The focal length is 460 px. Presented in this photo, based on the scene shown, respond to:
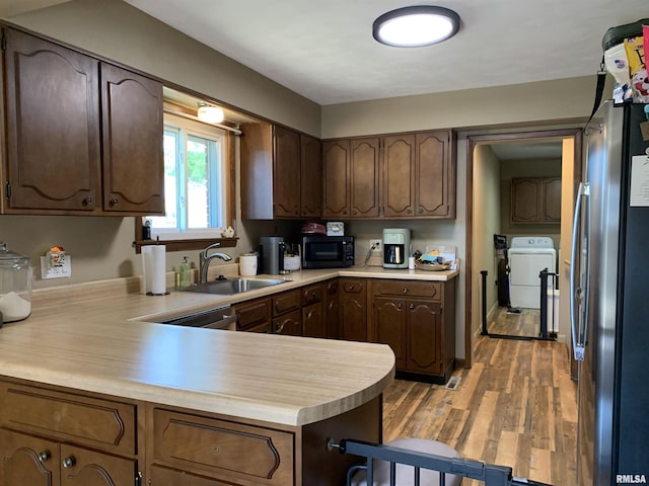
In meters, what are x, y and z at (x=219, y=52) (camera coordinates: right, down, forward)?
(-0.69, -1.25, 3.01)

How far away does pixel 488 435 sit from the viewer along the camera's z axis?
281 cm

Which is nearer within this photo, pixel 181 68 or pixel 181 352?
pixel 181 352

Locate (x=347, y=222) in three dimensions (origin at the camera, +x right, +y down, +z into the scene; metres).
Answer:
(0.23, -0.21, 4.67)

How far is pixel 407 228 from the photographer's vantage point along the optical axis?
4379 millimetres

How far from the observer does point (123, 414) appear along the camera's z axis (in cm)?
120

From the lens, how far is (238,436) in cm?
107

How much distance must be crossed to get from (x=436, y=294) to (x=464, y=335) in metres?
0.78

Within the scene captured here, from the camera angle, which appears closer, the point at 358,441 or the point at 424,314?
the point at 358,441

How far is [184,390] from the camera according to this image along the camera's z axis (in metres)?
1.09

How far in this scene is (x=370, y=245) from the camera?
4.56 m

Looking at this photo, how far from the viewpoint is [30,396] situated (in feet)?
4.38

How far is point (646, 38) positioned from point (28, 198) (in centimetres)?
231

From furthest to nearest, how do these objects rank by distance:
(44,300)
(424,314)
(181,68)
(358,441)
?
(424,314), (181,68), (44,300), (358,441)

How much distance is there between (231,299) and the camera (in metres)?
2.56

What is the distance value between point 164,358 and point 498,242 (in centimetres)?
667

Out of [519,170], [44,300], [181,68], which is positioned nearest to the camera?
[44,300]

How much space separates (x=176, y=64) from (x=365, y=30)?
111cm

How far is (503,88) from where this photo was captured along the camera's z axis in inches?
149

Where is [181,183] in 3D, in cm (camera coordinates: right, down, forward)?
(-102, -42, 327)

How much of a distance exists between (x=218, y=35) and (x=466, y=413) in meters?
2.93

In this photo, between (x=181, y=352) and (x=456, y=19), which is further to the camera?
(x=456, y=19)

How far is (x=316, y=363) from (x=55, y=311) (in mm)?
1477
